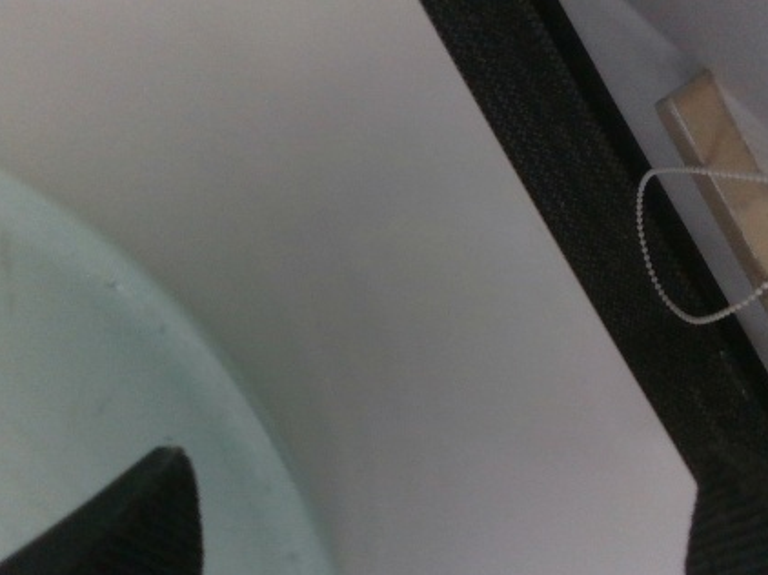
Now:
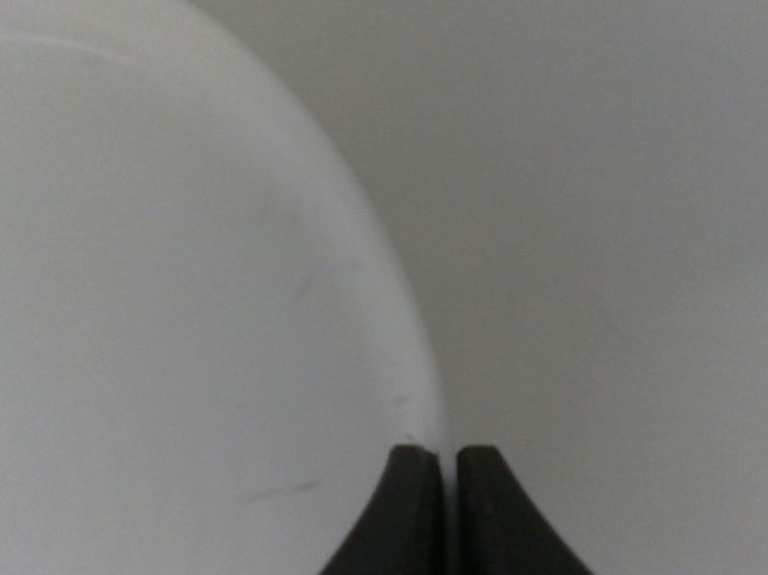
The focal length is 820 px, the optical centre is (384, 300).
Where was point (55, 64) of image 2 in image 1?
out of view
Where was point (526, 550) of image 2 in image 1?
on the gripper
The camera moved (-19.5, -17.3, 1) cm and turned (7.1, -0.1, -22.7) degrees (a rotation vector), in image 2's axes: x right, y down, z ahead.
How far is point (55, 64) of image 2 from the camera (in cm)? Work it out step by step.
In image 1: out of view, so can't triangulate
Estimated depth ~ 15.7 cm
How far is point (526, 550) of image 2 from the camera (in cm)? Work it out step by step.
In image 1: it moves with the camera, so can't triangulate
Estimated depth ~ 8.7 cm
